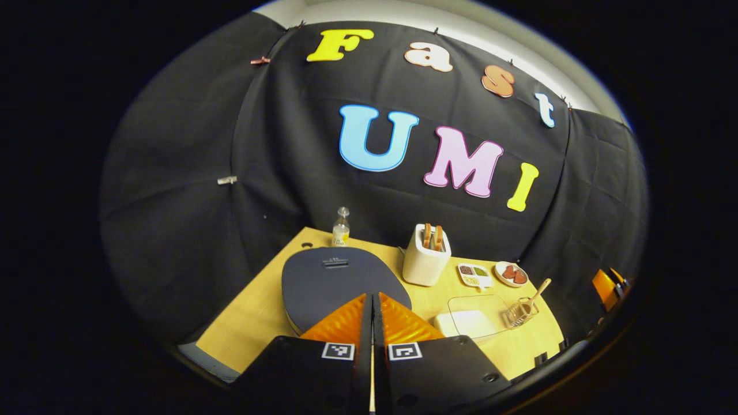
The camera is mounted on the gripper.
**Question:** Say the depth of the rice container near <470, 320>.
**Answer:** Approx. 385 millimeters.

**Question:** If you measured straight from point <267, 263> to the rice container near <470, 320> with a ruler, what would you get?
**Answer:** Approx. 1002 millimeters.

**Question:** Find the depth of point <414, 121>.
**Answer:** Approx. 648 millimeters.

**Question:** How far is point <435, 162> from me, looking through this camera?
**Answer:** Approx. 708 millimeters.

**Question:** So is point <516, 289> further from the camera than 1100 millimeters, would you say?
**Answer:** No.

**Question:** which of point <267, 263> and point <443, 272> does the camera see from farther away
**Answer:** Point <267, 263>.

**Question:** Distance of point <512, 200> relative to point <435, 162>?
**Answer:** Approx. 465 millimeters.

